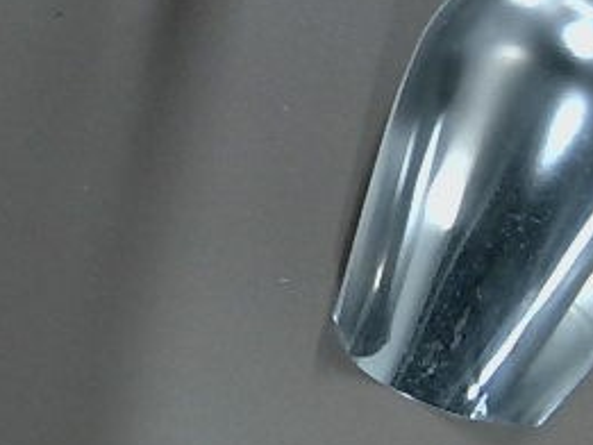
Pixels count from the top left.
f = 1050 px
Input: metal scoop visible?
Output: yes
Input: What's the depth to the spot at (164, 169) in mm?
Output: 332 millimeters
